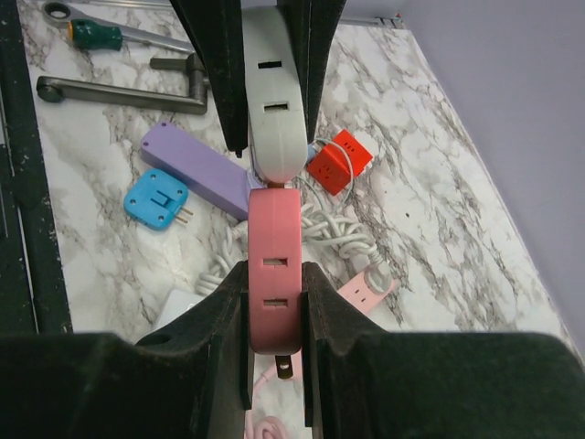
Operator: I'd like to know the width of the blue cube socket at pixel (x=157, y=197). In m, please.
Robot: 0.058 m
